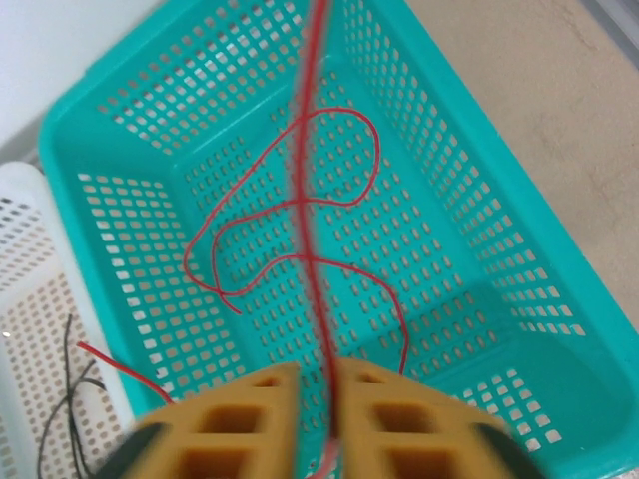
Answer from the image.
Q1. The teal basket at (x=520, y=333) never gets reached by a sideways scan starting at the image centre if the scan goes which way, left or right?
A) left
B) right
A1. A

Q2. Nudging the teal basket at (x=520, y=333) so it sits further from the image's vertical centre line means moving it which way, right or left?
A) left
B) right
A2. B

